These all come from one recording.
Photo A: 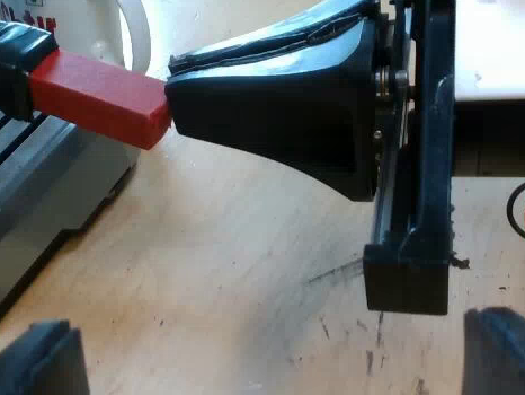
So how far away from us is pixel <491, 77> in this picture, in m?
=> 0.177 meters
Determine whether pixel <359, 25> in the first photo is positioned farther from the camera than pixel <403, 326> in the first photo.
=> no
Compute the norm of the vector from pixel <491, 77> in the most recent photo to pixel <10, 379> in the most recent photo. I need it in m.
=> 0.137 meters
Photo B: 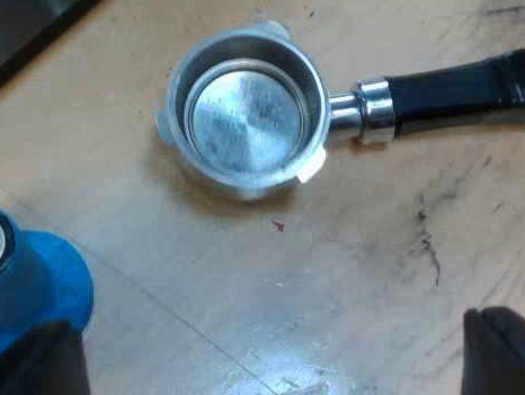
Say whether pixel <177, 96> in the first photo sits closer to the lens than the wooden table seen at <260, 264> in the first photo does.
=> yes
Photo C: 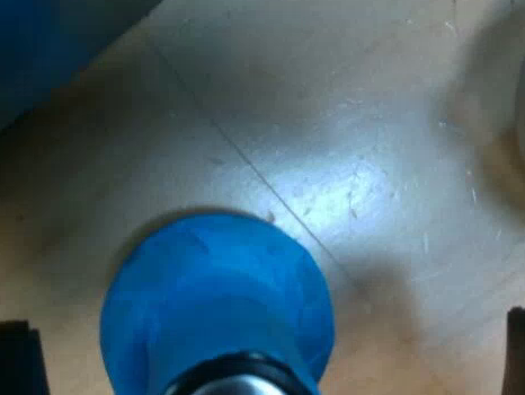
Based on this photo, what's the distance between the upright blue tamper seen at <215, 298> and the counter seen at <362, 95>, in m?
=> 0.065 meters
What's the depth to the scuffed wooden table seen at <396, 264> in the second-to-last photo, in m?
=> 0.274 meters
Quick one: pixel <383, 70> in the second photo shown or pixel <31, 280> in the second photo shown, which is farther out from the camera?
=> pixel <383, 70> in the second photo shown
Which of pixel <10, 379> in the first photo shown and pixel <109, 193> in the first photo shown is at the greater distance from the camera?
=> pixel <109, 193> in the first photo shown
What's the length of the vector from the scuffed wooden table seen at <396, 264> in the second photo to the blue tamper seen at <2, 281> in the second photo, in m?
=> 0.151 meters
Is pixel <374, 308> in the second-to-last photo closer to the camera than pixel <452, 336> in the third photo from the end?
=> yes
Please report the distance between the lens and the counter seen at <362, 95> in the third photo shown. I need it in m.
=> 0.158 meters
